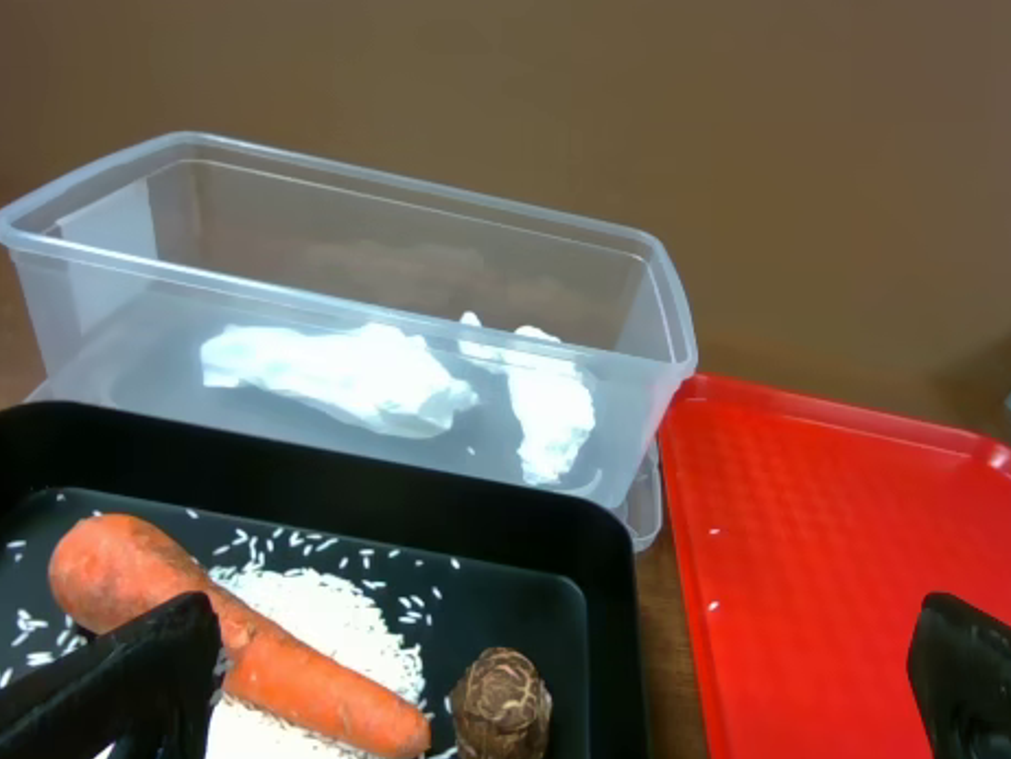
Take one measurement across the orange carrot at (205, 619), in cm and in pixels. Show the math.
Real size: about 14.3 cm
Opposite edges: (56, 545), (428, 731)
Size in pixels = sqrt((428 - 56)^2 + (731 - 545)^2) = 416 px
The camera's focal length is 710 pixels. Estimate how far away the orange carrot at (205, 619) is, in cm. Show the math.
Distance = focal length * real size / size in pixels = 710 * 14.3 / 416 = 24.4 cm
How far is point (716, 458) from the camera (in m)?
0.451
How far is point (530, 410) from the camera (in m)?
0.336
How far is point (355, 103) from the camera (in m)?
0.546
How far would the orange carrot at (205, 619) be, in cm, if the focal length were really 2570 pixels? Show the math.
Distance = focal length * real size / size in pixels = 2570 * 14.3 / 416 = 88.3 cm
